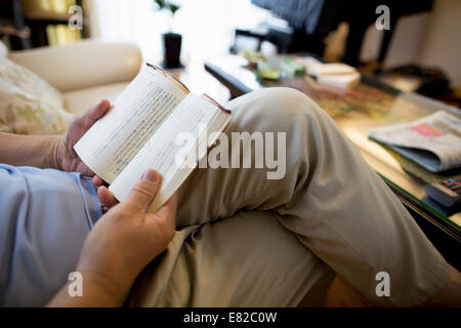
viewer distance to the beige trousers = 54.8 centimeters
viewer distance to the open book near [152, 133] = 53.4 centimeters
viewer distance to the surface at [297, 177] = 52.4 centimeters
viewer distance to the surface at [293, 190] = 51.9 centimeters
